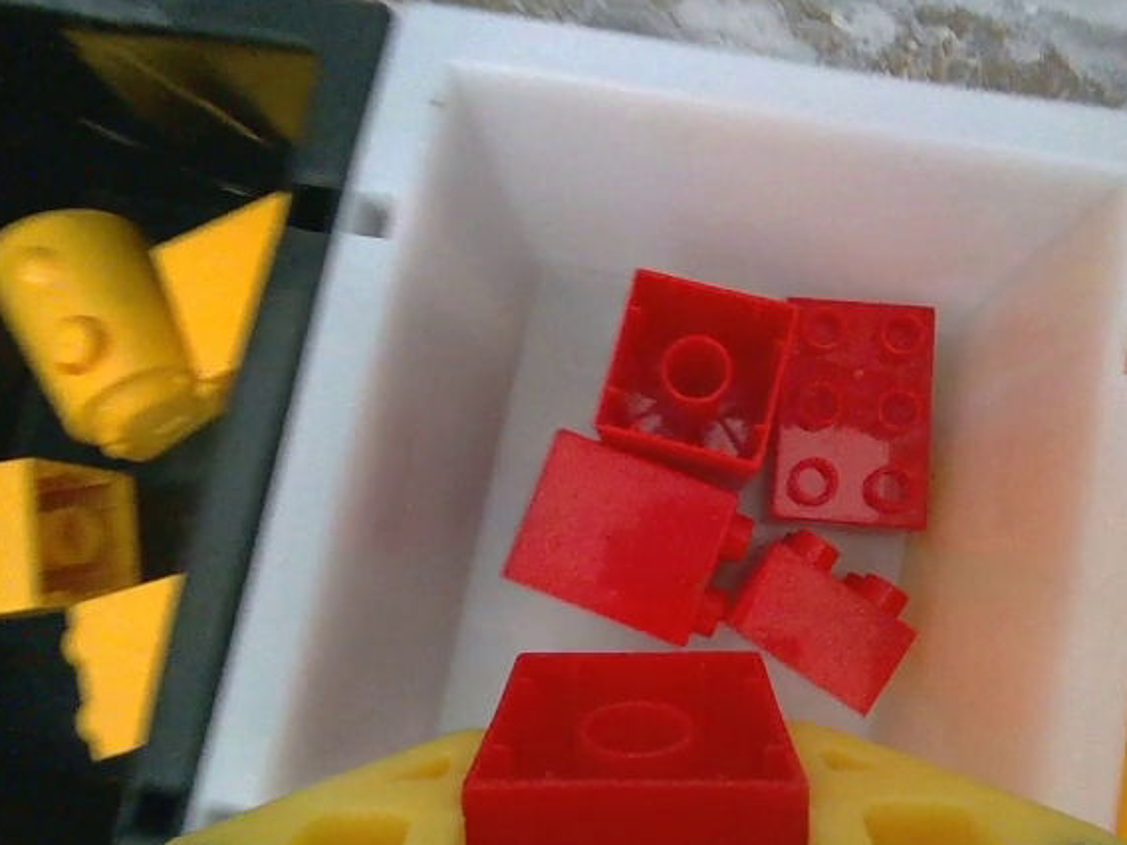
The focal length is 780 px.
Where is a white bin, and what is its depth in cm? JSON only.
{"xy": [387, 492], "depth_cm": 12.3}
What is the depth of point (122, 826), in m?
0.11
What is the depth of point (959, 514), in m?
0.15
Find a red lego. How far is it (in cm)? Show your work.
Pixel: (635, 800)
Edges: (463, 799), (808, 799)
Apparent size = 808 - 463 = 345 px
Physical size ≈ 3.0 cm
Distance from the camera = focal length × physical size / apparent size = 780 × 3.0 / 345 = 6.8 cm
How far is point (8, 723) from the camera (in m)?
0.19
